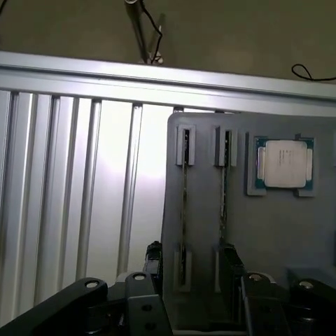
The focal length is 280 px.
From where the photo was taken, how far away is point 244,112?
10.35 inches

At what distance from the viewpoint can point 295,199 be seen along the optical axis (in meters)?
0.254

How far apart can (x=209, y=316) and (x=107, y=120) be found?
20.4cm

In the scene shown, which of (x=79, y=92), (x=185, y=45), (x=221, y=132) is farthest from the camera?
(x=185, y=45)

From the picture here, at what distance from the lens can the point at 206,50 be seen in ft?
3.677

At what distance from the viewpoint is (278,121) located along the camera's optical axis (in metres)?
0.255

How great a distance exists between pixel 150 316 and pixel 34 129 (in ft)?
0.766

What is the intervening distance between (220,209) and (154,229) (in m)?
0.065

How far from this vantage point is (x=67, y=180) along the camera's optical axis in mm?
263

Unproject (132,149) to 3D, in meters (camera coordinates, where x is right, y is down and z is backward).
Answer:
(-0.034, -0.018, -0.265)

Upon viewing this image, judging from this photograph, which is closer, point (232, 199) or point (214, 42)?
point (232, 199)

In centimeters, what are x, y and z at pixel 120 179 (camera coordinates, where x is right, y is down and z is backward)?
(-4.5, 1.0, -26.3)

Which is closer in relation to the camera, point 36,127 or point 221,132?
point 221,132

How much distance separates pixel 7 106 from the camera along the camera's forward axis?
26.1cm

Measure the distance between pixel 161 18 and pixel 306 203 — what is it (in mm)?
1088

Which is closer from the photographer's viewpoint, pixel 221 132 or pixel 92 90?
pixel 221 132

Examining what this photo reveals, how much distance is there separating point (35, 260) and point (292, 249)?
0.244m

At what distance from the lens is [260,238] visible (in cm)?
25.4

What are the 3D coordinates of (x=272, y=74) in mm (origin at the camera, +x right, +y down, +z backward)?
(425, -382, -1125)

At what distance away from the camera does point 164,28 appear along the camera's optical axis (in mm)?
1119

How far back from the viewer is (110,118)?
0.863ft

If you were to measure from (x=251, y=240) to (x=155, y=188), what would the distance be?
0.102 metres

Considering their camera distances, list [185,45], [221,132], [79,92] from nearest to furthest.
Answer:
[221,132]
[79,92]
[185,45]
